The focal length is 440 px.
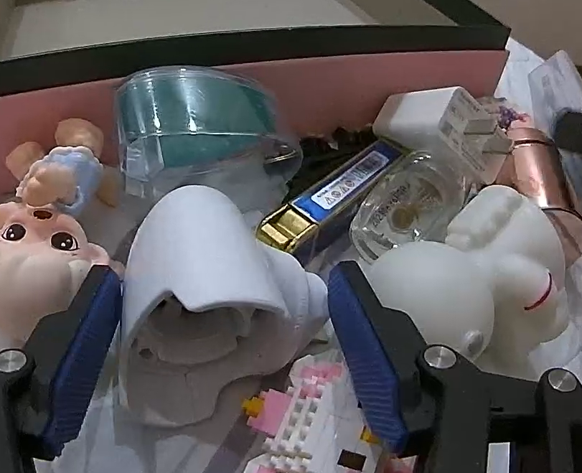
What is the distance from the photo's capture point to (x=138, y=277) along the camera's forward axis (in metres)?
0.105

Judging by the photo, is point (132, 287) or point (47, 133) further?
point (47, 133)

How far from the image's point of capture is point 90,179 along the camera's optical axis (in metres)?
0.130

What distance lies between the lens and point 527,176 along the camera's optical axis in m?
0.156

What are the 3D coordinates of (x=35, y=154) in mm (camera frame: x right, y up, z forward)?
(-94, 28, 143)

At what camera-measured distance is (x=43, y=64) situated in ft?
0.405

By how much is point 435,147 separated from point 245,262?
97mm

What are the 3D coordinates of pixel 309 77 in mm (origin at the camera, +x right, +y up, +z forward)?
(9, 65, 174)

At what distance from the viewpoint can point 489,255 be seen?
12.0 centimetres

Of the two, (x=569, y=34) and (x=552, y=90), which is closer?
(x=552, y=90)

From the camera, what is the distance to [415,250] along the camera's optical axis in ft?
0.396

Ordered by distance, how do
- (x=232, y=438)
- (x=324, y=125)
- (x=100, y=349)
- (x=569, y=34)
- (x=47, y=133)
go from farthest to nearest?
(x=569, y=34), (x=324, y=125), (x=47, y=133), (x=232, y=438), (x=100, y=349)

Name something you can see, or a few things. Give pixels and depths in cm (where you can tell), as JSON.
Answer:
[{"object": "small doll", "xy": [65, 176], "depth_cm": 12.2}, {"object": "brick-built toy", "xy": [323, 441], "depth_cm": 9.7}, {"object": "copper cup", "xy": [538, 169], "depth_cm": 15.8}, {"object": "white charger", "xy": [430, 118], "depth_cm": 15.5}, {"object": "glass bottle", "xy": [402, 204]}, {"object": "teal bowl", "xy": [194, 125], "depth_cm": 13.1}]

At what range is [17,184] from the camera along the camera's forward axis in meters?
0.152

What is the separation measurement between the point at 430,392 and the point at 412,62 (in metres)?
0.160

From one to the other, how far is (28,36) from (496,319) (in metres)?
0.293

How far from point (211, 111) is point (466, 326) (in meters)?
0.099

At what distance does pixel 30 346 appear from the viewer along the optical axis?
0.250 ft
